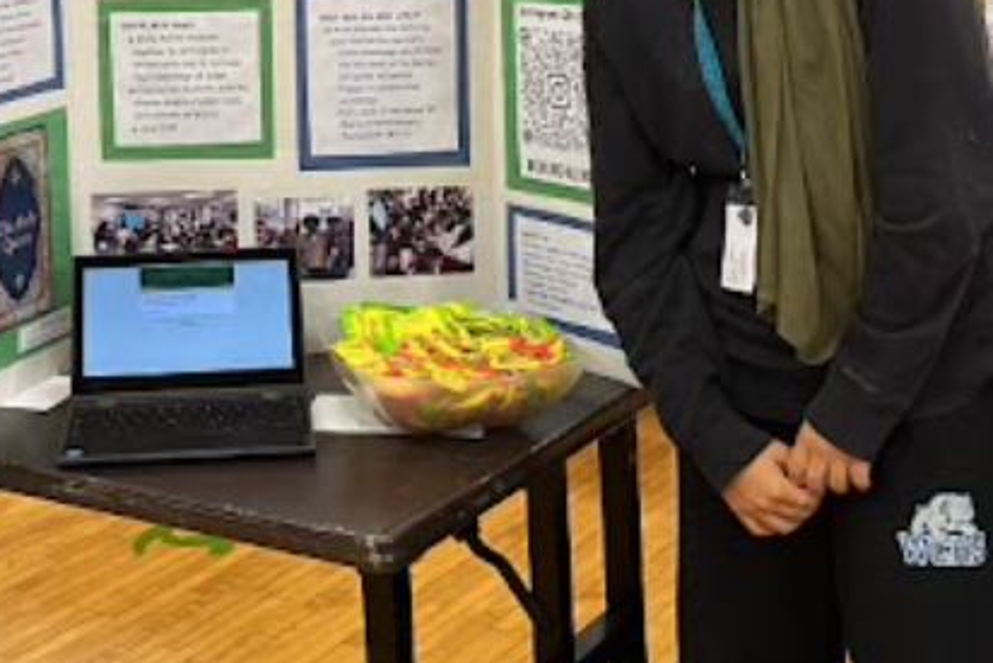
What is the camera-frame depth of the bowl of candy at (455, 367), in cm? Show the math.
Opposite edges: (335, 364), (578, 366)
Real size across the view ≈ 30.0 cm
Size in pixels = √((578 − 335)² + (366 − 364)²) = 243 px
Focal length ≈ 1970 px
Distance from the camera = focal length × real size / size in pixels = 1970 × 30.0 / 243 = 243.2 cm
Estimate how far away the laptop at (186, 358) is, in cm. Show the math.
Opposite edges: (71, 358), (305, 358)
Real size across the view ≈ 31.2 cm
Size in pixels = 305 − 71 = 234 px
Distance from the camera = focal length × real size / size in pixels = 1970 × 31.2 / 234 = 262.7 cm
